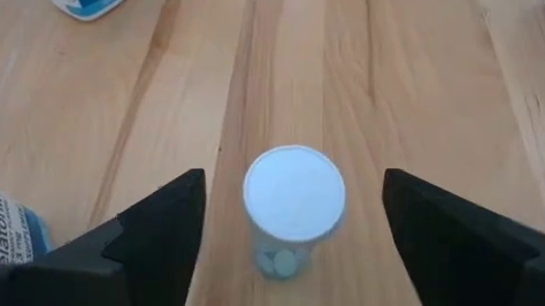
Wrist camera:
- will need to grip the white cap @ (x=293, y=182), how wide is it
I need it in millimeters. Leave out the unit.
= 25
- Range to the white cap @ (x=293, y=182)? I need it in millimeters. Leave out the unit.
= 94
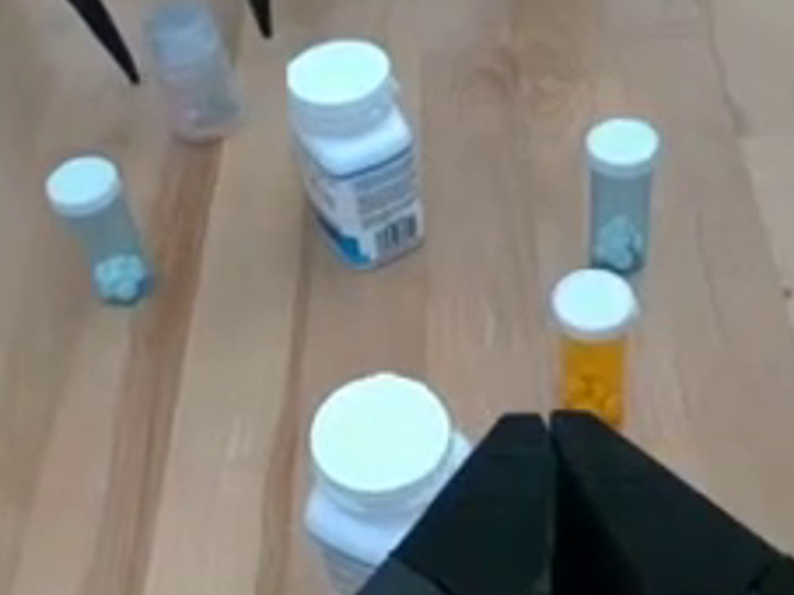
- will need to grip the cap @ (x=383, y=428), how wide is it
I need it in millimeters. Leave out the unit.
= 39
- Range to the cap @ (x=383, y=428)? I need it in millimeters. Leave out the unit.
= 317
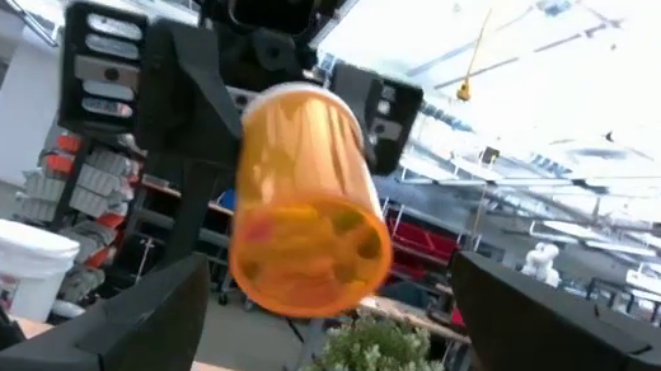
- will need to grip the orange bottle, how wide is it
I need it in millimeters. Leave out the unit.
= 38
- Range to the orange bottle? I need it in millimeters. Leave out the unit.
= 102
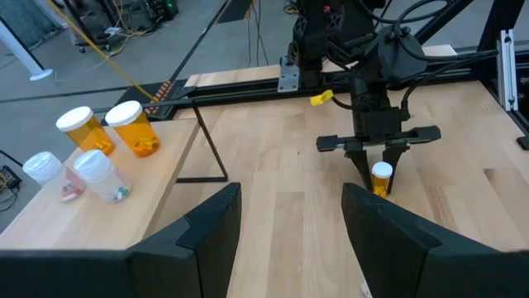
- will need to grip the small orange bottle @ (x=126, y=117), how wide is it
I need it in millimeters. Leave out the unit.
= 40
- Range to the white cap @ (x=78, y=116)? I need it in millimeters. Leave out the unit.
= 354
